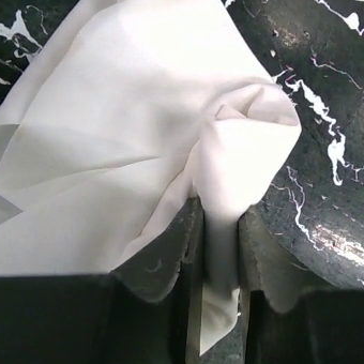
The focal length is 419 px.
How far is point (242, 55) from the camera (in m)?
0.152
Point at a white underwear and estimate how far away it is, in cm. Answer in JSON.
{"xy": [131, 132], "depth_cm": 13.9}
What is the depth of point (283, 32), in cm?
16.7
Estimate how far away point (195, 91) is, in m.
0.145
